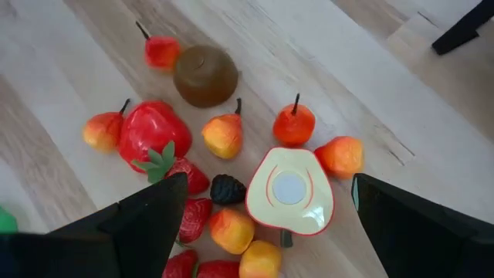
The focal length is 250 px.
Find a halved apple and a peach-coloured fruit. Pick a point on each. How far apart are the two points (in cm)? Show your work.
Halved apple: pixel (289, 200), depth ≈ 16.1 cm
Peach-coloured fruit: pixel (232, 227), depth ≈ 16.7 cm
Gap across the image ≈ 4.2 cm
Depth gap = 16.7 - 16.1 = 0.6 cm
Distance = √(gap across the image² + depth gap²) = √(4.2² + 0.6²) = 4.2 cm
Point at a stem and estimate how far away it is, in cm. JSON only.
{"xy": [294, 111], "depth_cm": 16.1}
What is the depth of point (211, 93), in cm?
19.2
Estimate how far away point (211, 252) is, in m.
0.191
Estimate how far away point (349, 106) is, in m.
0.192
